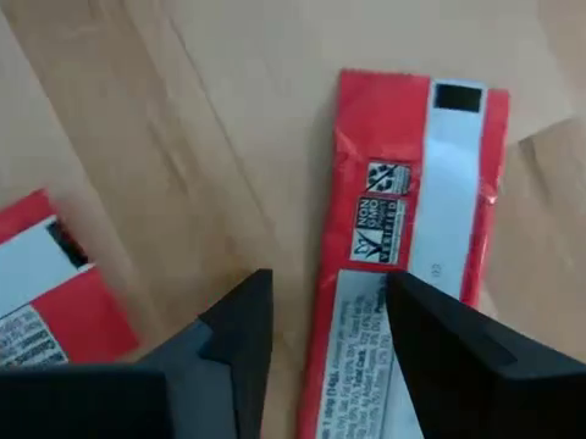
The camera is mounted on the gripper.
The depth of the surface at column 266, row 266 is 4.4 inches.
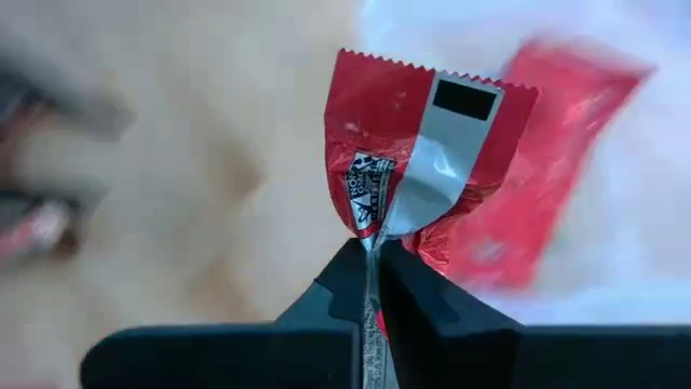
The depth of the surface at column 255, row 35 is 10.2 inches.
